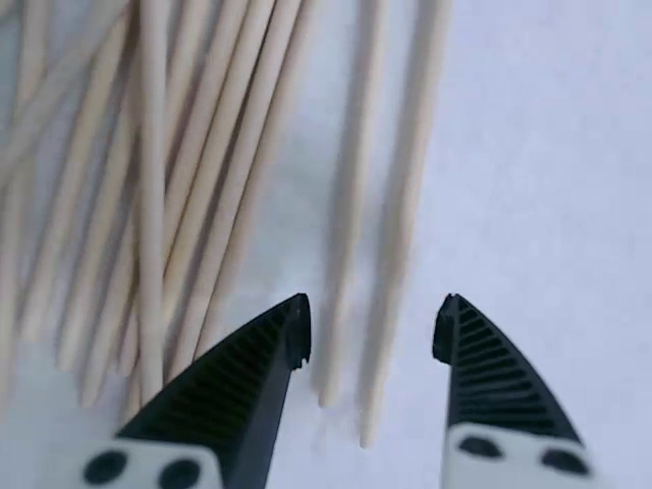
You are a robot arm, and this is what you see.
the point at (371, 107) z distance from camera (centimeters): 14.6
the point at (377, 292) distance from lens (centimeters): 16.7
lens-to-point at (518, 421) distance (centimeters): 8.3
the point at (128, 317) distance from lens (centimeters): 15.2
real distance the point at (518, 421) to the point at (473, 447) (centimeters): 1.1
estimated depth of the point at (648, 147) (centimeters): 16.1
camera-nearest of the point at (473, 447) and the point at (441, 215): point at (473, 447)
Euclidean distance the point at (128, 317) to the point at (377, 292) (centimeters): 8.5
